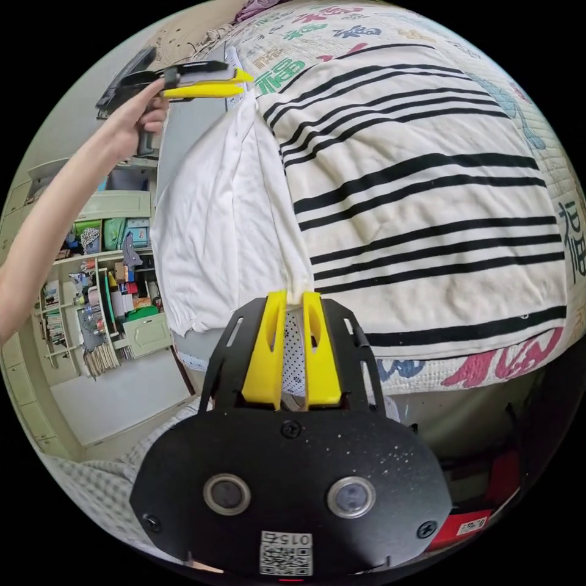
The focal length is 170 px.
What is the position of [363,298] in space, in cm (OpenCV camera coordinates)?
(6.7, 0.0, 15.5)

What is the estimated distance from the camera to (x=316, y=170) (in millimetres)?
150

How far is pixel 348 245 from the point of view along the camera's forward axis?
0.504 feet

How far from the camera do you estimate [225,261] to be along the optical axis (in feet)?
0.782

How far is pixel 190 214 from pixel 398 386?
0.432 metres

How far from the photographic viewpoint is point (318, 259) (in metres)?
0.171

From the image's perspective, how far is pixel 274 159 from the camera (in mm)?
171

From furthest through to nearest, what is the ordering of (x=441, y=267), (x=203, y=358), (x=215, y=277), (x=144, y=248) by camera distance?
(x=144, y=248)
(x=203, y=358)
(x=215, y=277)
(x=441, y=267)

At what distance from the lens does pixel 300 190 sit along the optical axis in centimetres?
16.3

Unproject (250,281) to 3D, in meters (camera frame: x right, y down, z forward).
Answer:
(-0.056, -0.024, 0.220)

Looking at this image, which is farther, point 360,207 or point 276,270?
point 276,270

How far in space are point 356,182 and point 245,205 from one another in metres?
0.145

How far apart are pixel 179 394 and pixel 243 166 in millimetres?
3059

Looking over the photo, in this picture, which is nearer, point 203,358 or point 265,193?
point 265,193

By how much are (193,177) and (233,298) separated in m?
0.268

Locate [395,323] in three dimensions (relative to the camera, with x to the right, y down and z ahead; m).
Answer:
(0.093, 0.022, 0.138)

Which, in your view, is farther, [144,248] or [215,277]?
[144,248]

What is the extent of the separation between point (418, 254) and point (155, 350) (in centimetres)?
239.6

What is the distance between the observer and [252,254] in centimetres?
21.2

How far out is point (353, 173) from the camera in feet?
0.415

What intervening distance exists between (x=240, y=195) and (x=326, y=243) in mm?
143

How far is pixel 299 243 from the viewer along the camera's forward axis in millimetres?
173

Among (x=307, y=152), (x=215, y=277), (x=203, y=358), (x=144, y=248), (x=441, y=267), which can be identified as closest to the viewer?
(x=441, y=267)
